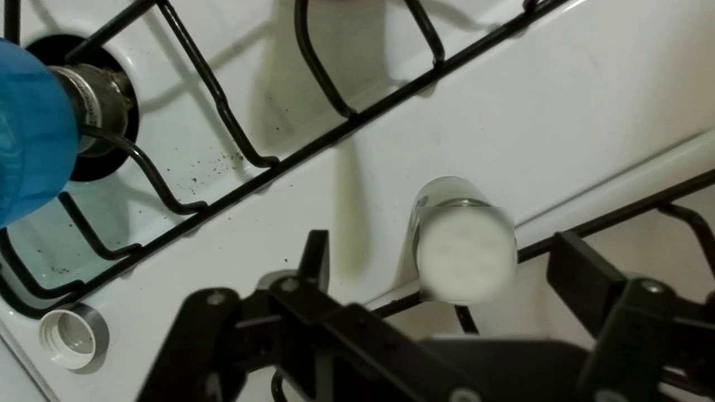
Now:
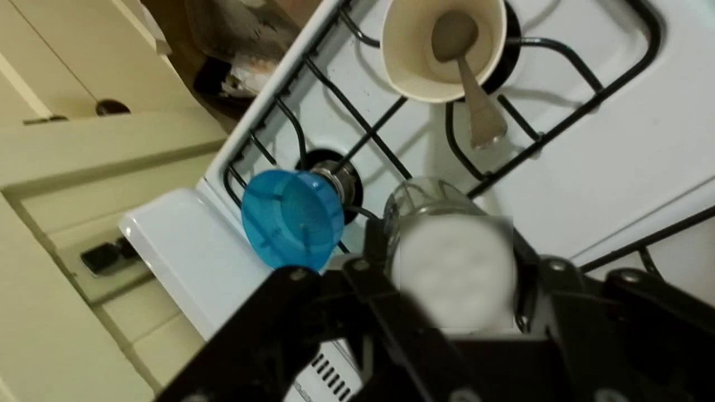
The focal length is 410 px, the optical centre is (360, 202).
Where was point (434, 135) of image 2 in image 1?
[274, 43]
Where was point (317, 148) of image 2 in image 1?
[62, 31]
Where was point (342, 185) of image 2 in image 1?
[100, 104]
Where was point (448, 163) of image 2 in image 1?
[290, 95]
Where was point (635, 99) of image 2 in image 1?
[574, 25]
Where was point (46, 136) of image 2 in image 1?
out of view
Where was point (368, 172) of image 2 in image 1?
[153, 91]
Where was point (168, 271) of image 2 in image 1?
out of view
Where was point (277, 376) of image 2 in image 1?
on the gripper
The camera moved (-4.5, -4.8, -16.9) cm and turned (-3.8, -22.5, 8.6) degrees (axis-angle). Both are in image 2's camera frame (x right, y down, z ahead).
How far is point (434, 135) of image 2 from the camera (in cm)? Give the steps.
In image 1: (274, 43)
Lens distortion: small
Without the rotation = (274, 43) rotated by (3.8, 22.5, -8.6) degrees = (411, 16)
Disparity in y = 16 - 135 = -119 px
Pixels from centre = 16 - 202 = -186 px
Depth = (focal length × move down - pixels from centre × move ahead) / disparity = (410 × (-4.8) - (-186) × (-16.9)) / (-119) = (-1968 - 3143.4) / (-119) = -5111.4 / (-119) = 43.0 cm
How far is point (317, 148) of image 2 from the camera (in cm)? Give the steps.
In image 1: (62, 31)
Lens distortion: small
Without the rotation = (62, 31) rotated by (3.8, 22.5, -8.6) degrees = (238, 61)
Disparity in y = 61 - 148 = -87 px
Pixels from centre = 61 - 202 = -141 px
Depth = (focal length × move down - pixels from centre × move ahead) / disparity = (410 × (-4.8) - (-141) × (-16.9)) / (-87) = (-1968 - 2382.9) / (-87) = -4350.9 / (-87) = 50.0 cm
